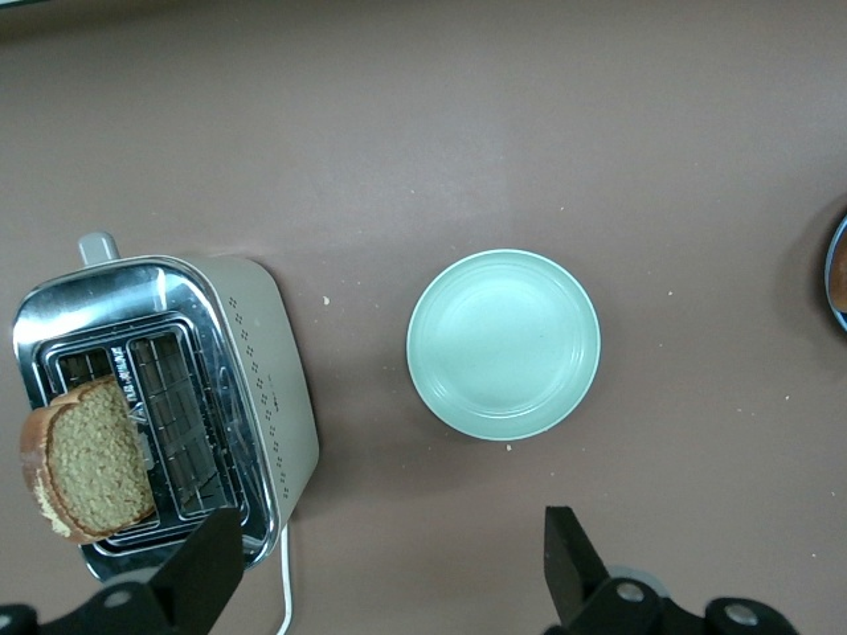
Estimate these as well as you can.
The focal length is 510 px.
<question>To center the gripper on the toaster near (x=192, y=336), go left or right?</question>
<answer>left</answer>
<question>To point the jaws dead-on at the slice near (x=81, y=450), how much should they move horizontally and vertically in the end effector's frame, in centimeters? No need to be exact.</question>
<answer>left 22 and down 4</answer>
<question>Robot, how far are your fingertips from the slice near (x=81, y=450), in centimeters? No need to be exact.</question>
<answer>29</answer>
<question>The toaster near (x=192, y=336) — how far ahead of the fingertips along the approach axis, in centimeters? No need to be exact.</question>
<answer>20</answer>
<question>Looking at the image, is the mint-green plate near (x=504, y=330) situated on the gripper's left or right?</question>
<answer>right</answer>
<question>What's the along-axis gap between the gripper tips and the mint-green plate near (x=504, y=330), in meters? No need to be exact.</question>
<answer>0.38</answer>
